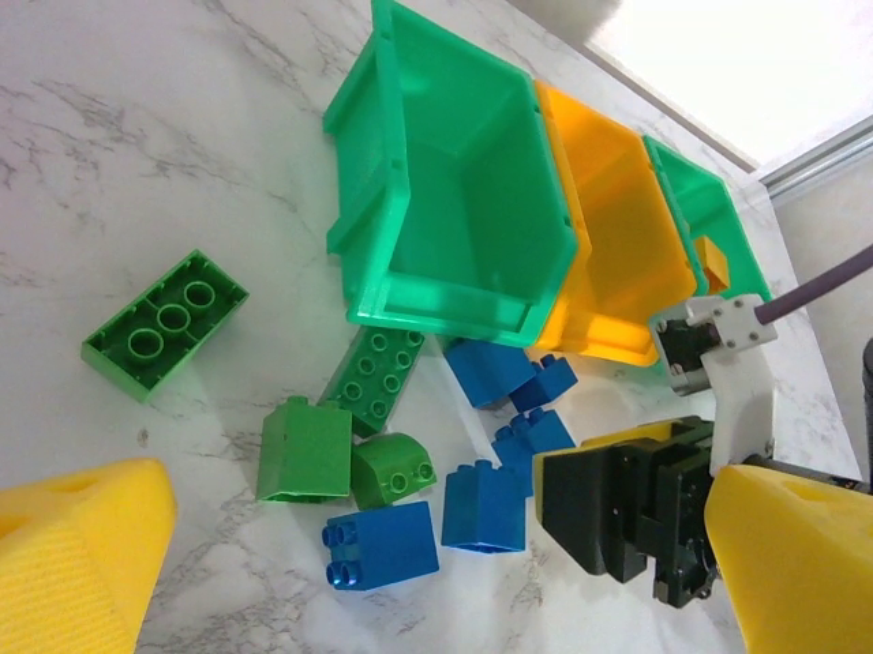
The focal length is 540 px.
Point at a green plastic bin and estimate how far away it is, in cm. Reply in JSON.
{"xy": [453, 239], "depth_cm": 36.4}
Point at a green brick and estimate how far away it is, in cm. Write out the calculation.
Pixel: (161, 327)
Edge pixels: (108, 376), (222, 271)
Size in pixels = √((222 - 108)² + (376 - 271)²) = 155 px
Actual size ≈ 6.5 cm
Depth = focal length · actual size / size in pixels = 540 · 6.5 / 155 = 22.6 cm
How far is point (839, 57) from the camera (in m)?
0.642
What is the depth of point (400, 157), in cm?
24.9
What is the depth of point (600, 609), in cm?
32.5
